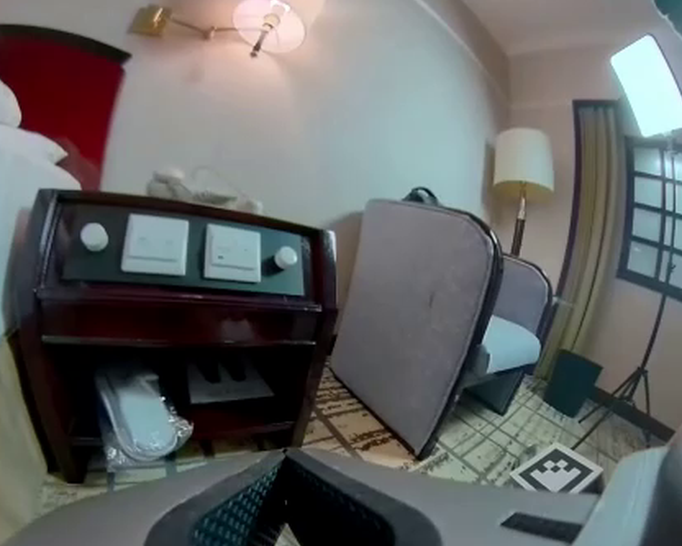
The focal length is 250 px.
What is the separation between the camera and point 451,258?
62.9cm

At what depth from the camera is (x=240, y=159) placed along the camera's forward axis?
0.781 meters

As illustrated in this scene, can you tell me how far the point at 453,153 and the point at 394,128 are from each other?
0.543 metres

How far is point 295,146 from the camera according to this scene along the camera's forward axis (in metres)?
0.896

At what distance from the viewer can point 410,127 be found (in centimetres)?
124.6

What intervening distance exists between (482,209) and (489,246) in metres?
1.529

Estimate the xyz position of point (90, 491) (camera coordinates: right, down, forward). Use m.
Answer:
(-0.421, 0.369, 0.184)

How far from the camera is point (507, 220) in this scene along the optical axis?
196.7 cm

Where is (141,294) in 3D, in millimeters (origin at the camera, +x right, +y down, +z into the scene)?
(-260, 19, 262)

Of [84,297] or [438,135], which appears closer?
[84,297]

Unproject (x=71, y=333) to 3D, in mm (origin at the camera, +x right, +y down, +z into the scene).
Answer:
(-349, 64, 201)

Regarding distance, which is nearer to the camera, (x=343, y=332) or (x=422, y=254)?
(x=422, y=254)

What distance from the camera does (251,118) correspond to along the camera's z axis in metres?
0.782

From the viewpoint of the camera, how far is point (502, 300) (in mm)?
1065

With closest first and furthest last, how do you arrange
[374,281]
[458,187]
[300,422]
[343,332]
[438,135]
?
[300,422]
[374,281]
[343,332]
[438,135]
[458,187]

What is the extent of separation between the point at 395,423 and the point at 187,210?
75.0 centimetres

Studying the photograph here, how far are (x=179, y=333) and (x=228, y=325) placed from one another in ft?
0.246

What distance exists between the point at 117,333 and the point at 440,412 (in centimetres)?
70.0

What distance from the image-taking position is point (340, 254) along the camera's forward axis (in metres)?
1.095

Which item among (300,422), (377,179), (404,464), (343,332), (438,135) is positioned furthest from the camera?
(438,135)

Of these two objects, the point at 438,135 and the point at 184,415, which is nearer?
the point at 184,415

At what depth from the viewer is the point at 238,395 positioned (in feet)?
1.555

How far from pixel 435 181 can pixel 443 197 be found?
0.125 m
